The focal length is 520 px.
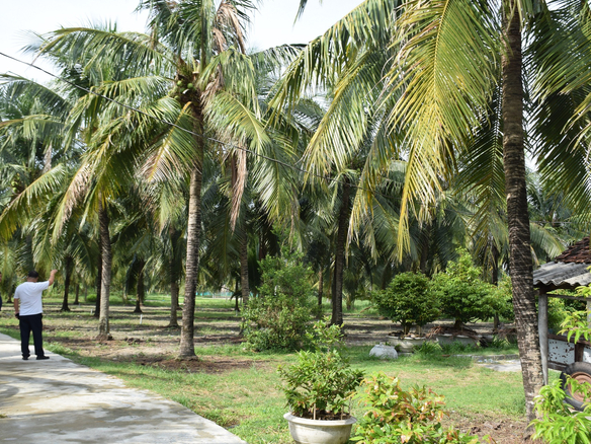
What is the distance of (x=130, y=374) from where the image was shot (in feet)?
31.4

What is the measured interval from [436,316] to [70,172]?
41.1 feet

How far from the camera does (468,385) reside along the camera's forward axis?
34.5 ft

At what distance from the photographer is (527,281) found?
20.7ft

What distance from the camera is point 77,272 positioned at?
3259 cm

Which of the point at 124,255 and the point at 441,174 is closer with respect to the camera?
the point at 441,174

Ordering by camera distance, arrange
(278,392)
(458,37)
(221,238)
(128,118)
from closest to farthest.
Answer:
1. (458,37)
2. (278,392)
3. (128,118)
4. (221,238)

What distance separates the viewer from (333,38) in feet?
21.6

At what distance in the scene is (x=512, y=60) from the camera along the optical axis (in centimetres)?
644

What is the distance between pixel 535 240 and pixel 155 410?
22.7 meters

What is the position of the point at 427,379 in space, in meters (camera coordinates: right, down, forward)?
(2.81, 3.35, 11.00)

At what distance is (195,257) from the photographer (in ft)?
38.7

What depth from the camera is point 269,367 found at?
11816mm

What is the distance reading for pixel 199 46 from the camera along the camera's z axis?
456 inches

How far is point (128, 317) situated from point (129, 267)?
327 cm

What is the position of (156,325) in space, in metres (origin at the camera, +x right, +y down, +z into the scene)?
(-6.25, 4.66, 23.32)

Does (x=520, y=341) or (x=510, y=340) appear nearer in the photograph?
(x=520, y=341)

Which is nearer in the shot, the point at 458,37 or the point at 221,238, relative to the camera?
the point at 458,37

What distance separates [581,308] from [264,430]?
17.9 metres

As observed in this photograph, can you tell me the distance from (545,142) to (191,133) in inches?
248

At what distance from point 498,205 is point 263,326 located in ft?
27.4

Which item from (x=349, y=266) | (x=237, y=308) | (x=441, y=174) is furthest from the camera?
(x=237, y=308)

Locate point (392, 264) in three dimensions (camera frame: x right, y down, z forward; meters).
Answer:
(5.18, 2.25, 27.69)
